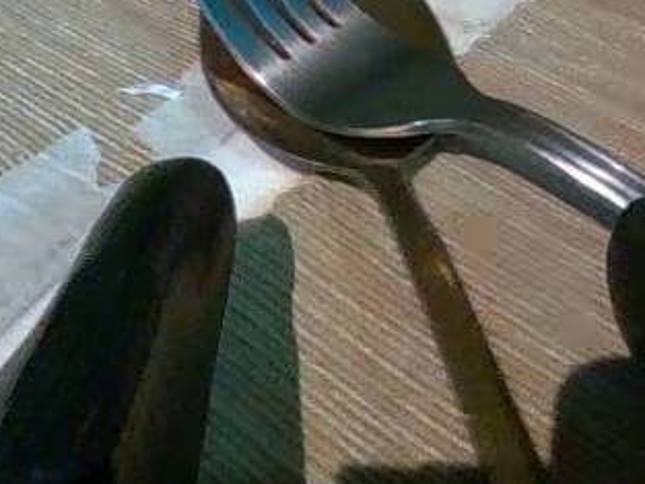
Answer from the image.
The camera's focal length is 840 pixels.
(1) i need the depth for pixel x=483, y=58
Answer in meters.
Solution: 0.138m
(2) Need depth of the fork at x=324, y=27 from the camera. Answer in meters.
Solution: 0.135m
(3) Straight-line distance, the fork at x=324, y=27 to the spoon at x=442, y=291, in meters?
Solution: 0.053m
